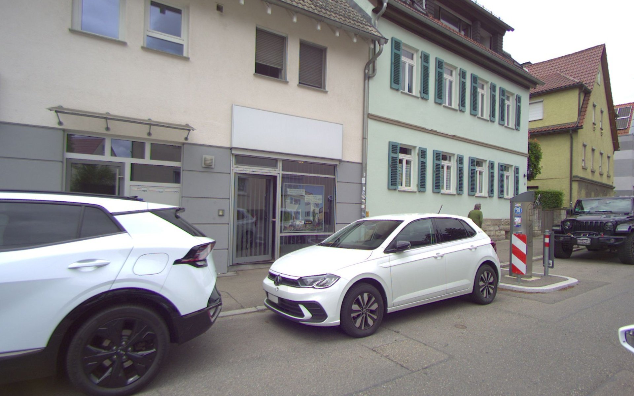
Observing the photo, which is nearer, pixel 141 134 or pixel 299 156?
pixel 141 134

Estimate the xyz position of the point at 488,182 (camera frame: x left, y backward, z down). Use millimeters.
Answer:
(-6858, -13216, -689)

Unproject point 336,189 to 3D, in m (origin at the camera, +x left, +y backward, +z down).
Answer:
(-0.46, -8.88, -0.28)

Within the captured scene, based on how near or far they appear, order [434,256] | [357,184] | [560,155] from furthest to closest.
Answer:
[560,155]
[357,184]
[434,256]

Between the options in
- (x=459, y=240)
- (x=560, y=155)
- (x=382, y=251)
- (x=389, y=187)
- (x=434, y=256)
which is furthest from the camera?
(x=560, y=155)

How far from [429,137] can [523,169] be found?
7.08 m

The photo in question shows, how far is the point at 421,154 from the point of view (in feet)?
35.2

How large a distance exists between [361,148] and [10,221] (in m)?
7.41

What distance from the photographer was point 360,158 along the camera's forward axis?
9258 mm

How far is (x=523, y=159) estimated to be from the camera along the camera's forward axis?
15162 mm

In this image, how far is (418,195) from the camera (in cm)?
1080

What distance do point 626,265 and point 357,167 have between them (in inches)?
287

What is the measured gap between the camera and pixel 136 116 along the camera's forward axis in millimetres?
6389

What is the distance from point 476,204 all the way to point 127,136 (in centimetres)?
1199

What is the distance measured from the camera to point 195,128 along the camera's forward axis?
7.01 metres

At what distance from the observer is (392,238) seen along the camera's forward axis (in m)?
4.50

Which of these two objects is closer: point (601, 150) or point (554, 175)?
point (554, 175)

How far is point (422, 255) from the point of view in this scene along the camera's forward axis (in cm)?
451

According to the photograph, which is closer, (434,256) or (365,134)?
(434,256)

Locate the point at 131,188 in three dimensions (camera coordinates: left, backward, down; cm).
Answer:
(377, -653, -23)

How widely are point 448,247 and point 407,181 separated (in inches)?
236

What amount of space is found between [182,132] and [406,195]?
684 cm

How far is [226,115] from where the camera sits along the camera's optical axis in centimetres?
735
